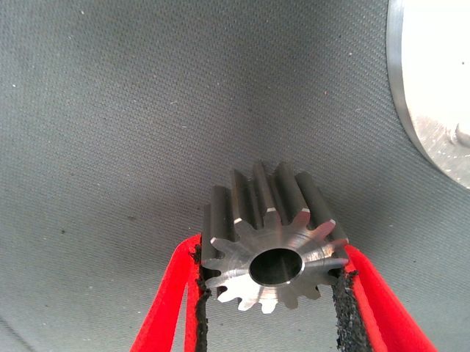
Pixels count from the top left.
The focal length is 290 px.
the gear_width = 3.9 cm
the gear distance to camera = 7.3 cm
